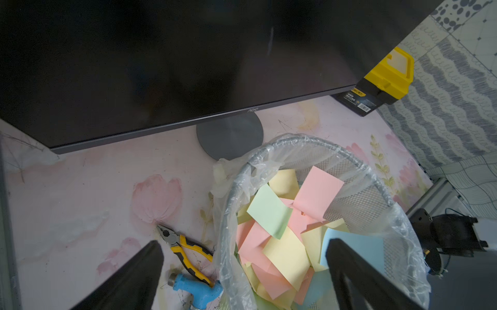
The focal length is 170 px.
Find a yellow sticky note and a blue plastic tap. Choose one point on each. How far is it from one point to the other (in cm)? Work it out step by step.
Yellow sticky note: pixel (283, 251), depth ≈ 25.7 cm
Blue plastic tap: pixel (204, 293), depth ≈ 34.1 cm
Gap across the image ≈ 18.4 cm
Depth gap = 34.1 - 25.7 = 8.4 cm
Distance = sqrt(gap across the image^2 + depth gap^2) = sqrt(18.4^2 + 8.4^2) = 20.2 cm
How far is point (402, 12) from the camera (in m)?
0.269
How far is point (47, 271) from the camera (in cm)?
32.3
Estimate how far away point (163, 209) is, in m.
0.404
